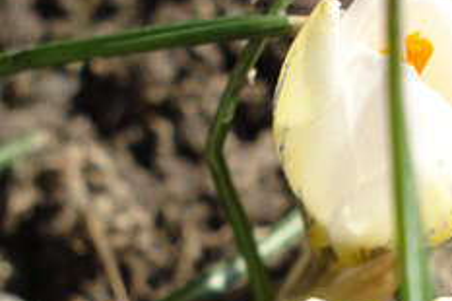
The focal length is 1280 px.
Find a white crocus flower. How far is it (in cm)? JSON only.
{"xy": [433, 105], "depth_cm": 13.7}
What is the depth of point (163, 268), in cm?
21.9
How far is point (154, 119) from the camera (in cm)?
23.0
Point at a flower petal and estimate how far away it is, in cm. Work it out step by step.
Pixel: (315, 115)
Opposite edges: (319, 226), (321, 0)
Size in pixels = sqrt((321 - 319)^2 + (226 - 0)^2) = 226 px
Real size ≈ 2.5 cm
Depth = focal length * real size / size in pixels = 1280 * 2.5 / 226 = 14.2 cm
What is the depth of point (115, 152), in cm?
22.9
